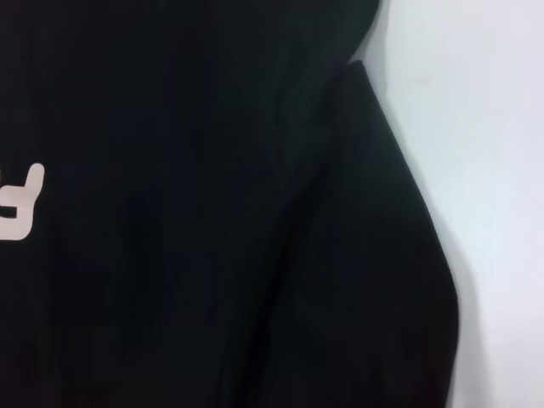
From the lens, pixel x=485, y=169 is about 21.7 cm away.
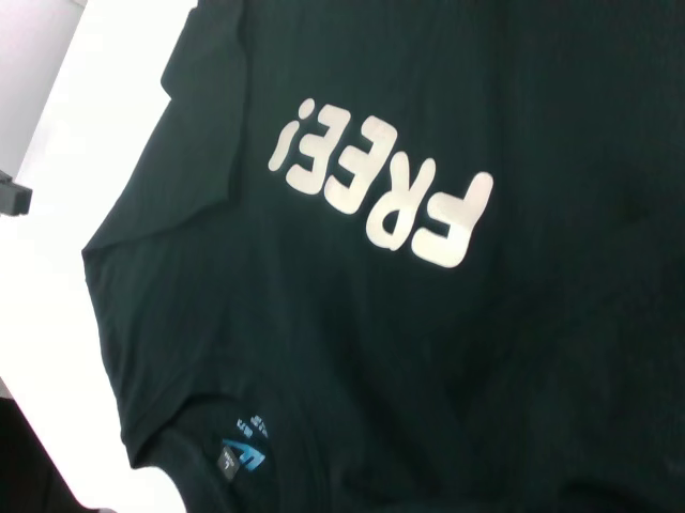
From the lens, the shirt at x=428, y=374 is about 28.8 cm away.
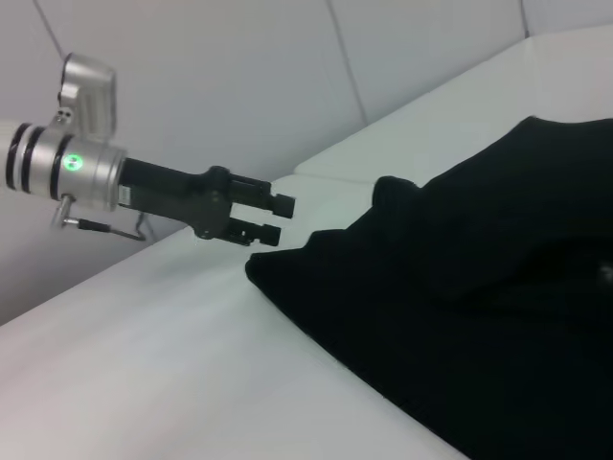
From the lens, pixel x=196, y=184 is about 51.0 cm away.
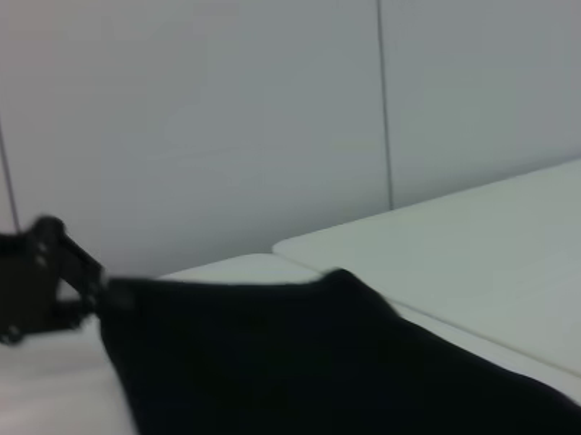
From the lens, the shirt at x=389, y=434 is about 47.7 cm away.
